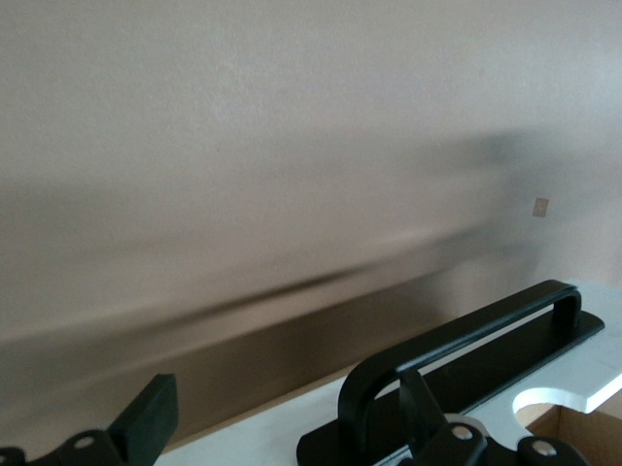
Input: Can you tell how far the handle near (466,330) is from the camera?
Output: Approximately 18.3 centimeters.
Input: Q: distance between pixel (225,110) and the handle near (466,330)?
Output: Approximately 19.9 centimeters.
Input: So how far away from us is pixel (225,110) in this picture?
Output: Approximately 25.1 centimeters.
